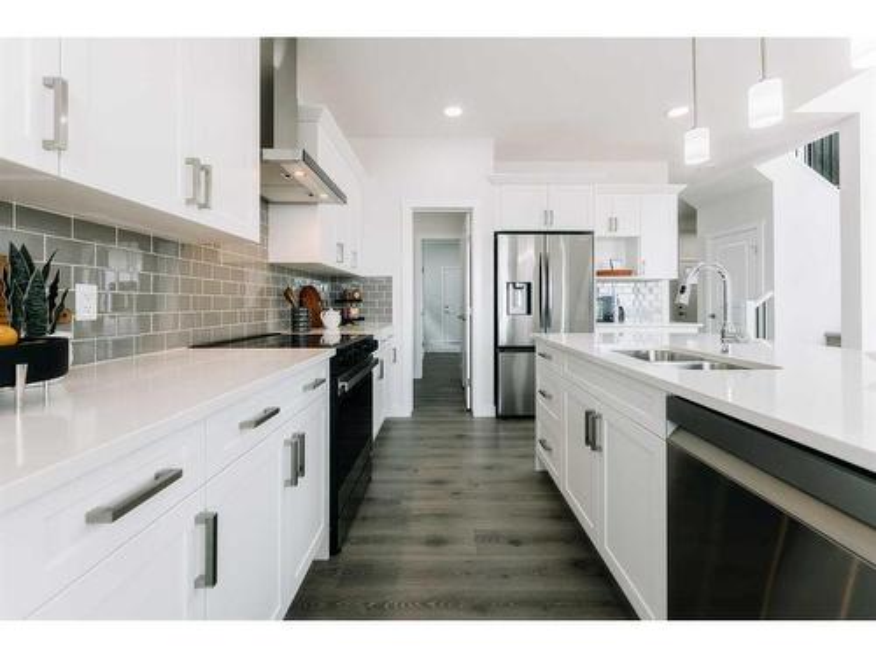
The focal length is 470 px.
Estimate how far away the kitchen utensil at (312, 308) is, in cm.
351.4
